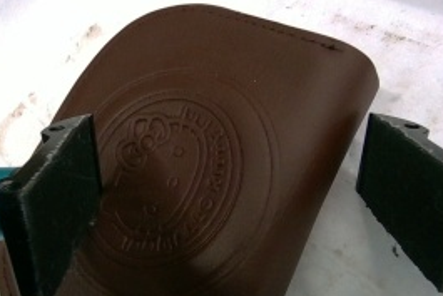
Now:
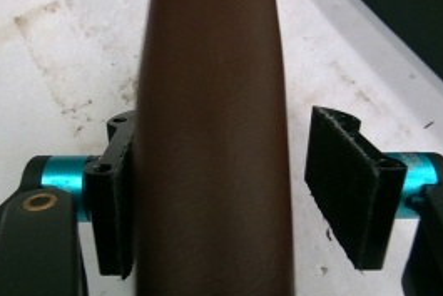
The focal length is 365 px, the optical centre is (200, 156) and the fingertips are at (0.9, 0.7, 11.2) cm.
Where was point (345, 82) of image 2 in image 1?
[361, 32]
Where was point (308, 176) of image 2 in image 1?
[362, 186]
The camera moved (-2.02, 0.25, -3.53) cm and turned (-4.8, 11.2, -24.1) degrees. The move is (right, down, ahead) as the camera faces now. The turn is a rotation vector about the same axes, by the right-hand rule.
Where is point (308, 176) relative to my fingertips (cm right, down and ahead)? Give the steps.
In image 1: (362, 186)
Lens distortion: small
Without the rotation = (362, 186) rotated by (4.8, -11.2, 24.1) degrees = (265, 200)
Shift in x = 265 - 308 = -43 px
Pixels from centre = 265 - 200 = 65 px
Depth = (focal length × move right - pixels from centre × move ahead) / shift = (365 × (-2.02) - 65 × (-3.53)) / (-43) = (-737.3 - (-229.45)) / (-43) = -507.85 / (-43) = 11.8 cm
Right of the camera = (x - centre x) × depth / focal length = (308 - 200) × 11.8 / 365 = 3.5 cm
Down from the camera = (y - centre y) × depth / focal length = (176 - 156) × 11.8 / 365 = 0.6 cm
From the fingertips = (right, down, depth) - fingertips = (3.5, 0.6, 11.8) - (0.9, 0.7, 11.2) = (2.6, -0.1, 0.6) cm
If I closed now, would that point be between the fingertips? maybe
